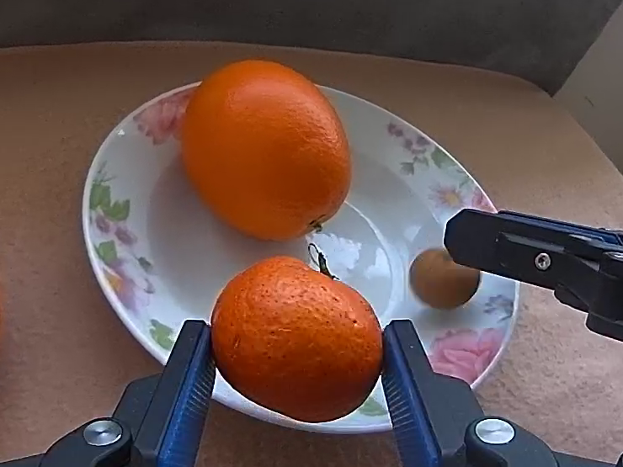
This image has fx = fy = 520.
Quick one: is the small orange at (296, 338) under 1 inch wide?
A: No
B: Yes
A

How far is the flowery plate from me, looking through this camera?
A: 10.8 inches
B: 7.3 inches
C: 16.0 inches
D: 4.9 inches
B

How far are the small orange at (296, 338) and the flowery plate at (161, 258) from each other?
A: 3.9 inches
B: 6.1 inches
A

